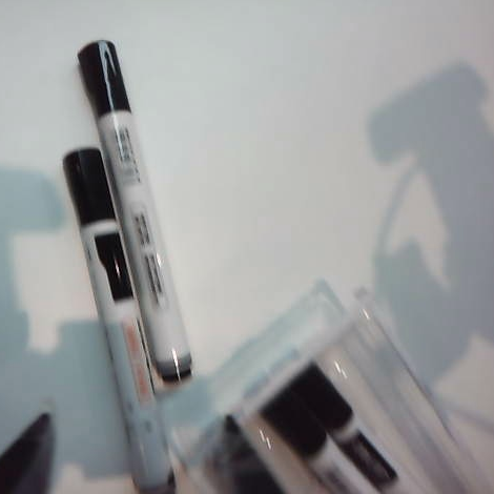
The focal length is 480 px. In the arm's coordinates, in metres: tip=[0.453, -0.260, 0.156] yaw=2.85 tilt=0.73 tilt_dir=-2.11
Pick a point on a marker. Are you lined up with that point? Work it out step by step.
Marker: pixel (135, 207)
Spot straight below the gripper: (103, 384)
Error right in the image ≈ 0.008 m
Error up in the image ≈ 0.072 m
Image right, in the arm's axes = (cos(yaw), sin(yaw)) = (cos(2.85), sin(2.85)) = (-0.958, 0.287)
Image up, in the arm's axes = (-sin(yaw), cos(yaw)) = (-0.287, -0.958)
Move = error right · image right + error up · image up = 0.008 · (-0.958, 0.287) + 0.072 · (-0.287, -0.958) = (-0.028, -0.067) m
Goal = tip + move = (0.453, -0.260) + (-0.028, -0.067) = (0.425, -0.327) m
Distance to move = √((-0.028)² + (-0.067)²) = 0.073 m
Lined up (within 0.02 m)? 0.073 ≥ 0.02, so no
